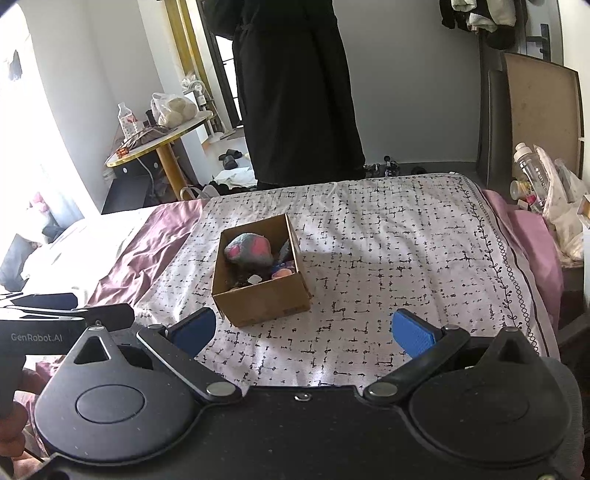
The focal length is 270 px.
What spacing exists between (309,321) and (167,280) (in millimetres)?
387

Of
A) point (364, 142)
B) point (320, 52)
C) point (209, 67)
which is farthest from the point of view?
point (209, 67)

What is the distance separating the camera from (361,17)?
1091 millimetres

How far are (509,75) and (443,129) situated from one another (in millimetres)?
1008

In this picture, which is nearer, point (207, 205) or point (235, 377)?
point (235, 377)

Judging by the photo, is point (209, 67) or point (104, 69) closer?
point (104, 69)

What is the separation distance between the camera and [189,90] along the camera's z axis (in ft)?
8.572

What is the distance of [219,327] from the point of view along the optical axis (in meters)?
0.489

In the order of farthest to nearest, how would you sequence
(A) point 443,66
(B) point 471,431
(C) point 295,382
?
(A) point 443,66, (C) point 295,382, (B) point 471,431

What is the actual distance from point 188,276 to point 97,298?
0.341 metres

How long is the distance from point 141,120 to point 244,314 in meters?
1.198

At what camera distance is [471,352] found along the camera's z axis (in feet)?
0.241

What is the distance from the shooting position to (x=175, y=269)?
659 mm

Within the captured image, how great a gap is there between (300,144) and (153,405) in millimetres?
1037

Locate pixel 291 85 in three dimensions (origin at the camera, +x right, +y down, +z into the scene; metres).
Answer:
(-0.037, -0.559, 0.858)

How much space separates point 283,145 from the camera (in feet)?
3.315

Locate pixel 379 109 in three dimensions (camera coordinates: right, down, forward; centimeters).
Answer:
(46.0, -80.3, 146.8)

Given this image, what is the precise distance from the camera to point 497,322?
35.9 centimetres

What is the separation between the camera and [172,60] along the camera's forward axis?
1502 millimetres

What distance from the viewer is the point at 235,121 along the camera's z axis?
3.267 metres

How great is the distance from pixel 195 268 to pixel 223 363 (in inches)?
11.86

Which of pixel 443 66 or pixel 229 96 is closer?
pixel 443 66

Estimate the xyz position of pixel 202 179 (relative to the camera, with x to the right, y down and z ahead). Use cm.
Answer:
(-76.9, -49.6, 198.8)
